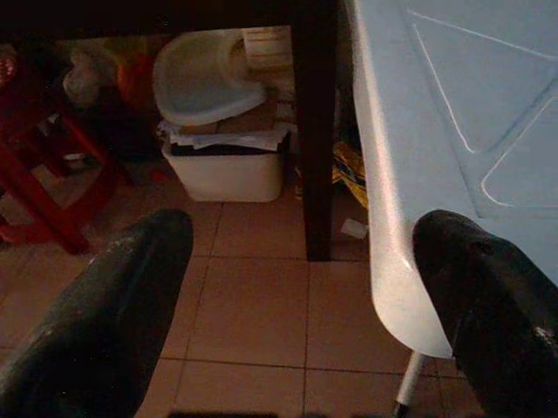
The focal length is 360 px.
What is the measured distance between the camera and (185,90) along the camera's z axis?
0.966 meters

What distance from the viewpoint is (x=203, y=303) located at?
2.915 feet

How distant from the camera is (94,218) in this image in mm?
1007

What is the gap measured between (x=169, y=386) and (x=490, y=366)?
2.785ft

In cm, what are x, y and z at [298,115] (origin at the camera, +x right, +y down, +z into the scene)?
(2.8, -14.9, 56.9)

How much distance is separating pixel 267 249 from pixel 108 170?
0.523 meters

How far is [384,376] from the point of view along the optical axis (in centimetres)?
75.1

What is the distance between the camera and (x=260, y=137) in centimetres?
87.9

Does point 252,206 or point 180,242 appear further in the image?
point 252,206

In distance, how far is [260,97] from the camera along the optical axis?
3.047ft

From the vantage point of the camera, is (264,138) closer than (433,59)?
No

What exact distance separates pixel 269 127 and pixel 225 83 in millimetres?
206

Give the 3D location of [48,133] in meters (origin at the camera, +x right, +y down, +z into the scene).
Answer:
(-0.715, -0.229, 1.085)

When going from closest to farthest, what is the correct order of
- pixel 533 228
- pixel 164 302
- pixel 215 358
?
1. pixel 164 302
2. pixel 533 228
3. pixel 215 358

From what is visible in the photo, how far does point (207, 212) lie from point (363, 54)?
90.1 cm

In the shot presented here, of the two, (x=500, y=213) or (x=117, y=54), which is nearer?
(x=500, y=213)

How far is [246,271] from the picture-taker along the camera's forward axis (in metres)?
0.932

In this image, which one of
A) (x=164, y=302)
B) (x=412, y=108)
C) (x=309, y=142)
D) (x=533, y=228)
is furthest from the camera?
(x=309, y=142)

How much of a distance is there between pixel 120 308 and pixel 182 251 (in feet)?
0.107

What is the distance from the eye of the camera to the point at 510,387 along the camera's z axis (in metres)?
0.063

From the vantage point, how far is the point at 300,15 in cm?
43.1

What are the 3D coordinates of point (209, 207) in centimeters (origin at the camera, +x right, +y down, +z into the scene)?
(-21.5, -0.1, 107.3)

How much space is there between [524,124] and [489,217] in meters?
0.070
